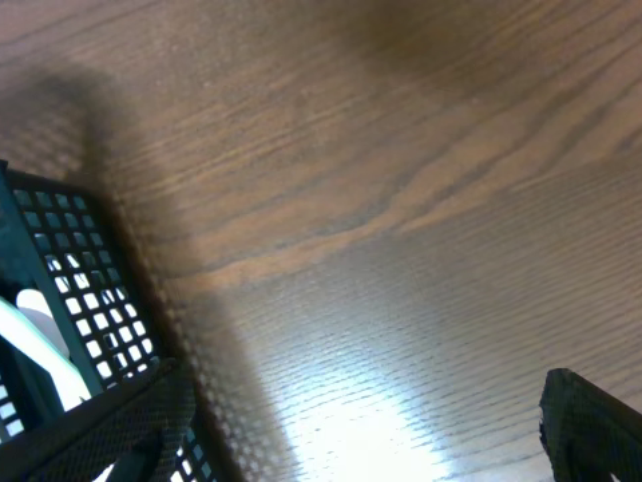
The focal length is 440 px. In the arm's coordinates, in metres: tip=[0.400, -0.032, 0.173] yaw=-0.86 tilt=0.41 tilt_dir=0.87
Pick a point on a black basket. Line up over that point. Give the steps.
Black basket: pixel (27, 238)
Going straight down, the gripper lands at: (385, 287)
Offset right in the image ≈ -0.168 m
Offset up in the image ≈ 0.031 m
Image right, in the arm's axes = (cos(yaw), sin(yaw)) = (cos(-0.86), sin(-0.86)) = (0.652, -0.758)
Image up, in the arm's axes = (-sin(yaw), cos(yaw)) = (0.758, 0.652)
Move = offset right · image right + offset up · image up = -0.168 · (0.652, -0.758) + 0.031 · (0.758, 0.652) = (-0.086, 0.148) m
Target = tip + move = (0.400, -0.032) + (-0.086, 0.148) = (0.314, 0.116) m
Distance to move = √((-0.086)² + 0.148²) = 0.171 m
Lined up before the move (within 0.02 m)? 0.171 ≥ 0.02, so no
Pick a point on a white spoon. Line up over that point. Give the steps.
White spoon: pixel (3, 316)
Going straight down, the gripper lands at: (385, 287)
Offset right in the image ≈ -0.246 m
Offset up in the image ≈ -0.022 m
Image right, in the arm's axes = (cos(yaw), sin(yaw)) = (cos(-0.86), sin(-0.86)) = (0.652, -0.758)
Image up, in the arm's axes = (-sin(yaw), cos(yaw)) = (0.758, 0.652)
Move = offset right · image right + offset up · image up = -0.246 · (0.652, -0.758) + (-0.022) · (0.758, 0.652) = (-0.177, 0.172) m
Target = tip + move = (0.400, -0.032) + (-0.177, 0.172) = (0.223, 0.140) m
Distance to move = √((-0.177)² + 0.172²) = 0.247 m
Lined up before the move (within 0.02 m)? 0.247 ≥ 0.02, so no
